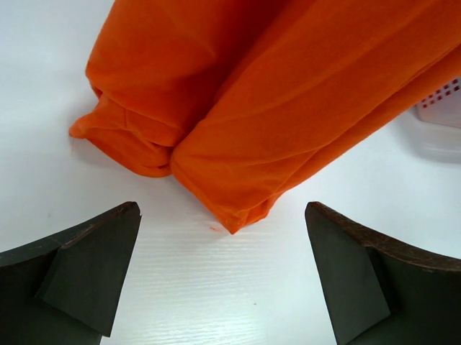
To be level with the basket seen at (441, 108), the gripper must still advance 0.26 meters.
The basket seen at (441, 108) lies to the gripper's right.
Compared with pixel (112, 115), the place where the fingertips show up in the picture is lower.
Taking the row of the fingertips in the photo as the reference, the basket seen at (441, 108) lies above it.
